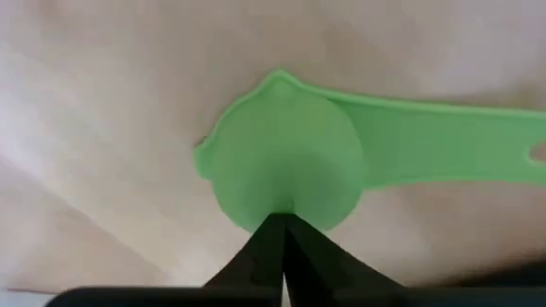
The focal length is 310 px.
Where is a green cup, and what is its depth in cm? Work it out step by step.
Location: (288, 165)
Edges: (194, 152), (533, 148)
Apparent size = √((533 − 194)² + (152 − 148)²) = 339 px
True size ≈ 12.7 cm
Depth = focal length × true size / apparent size = 310 × 12.7 / 339 = 11.6 cm
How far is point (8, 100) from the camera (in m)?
0.10
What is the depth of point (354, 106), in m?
0.10
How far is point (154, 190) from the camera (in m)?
0.13
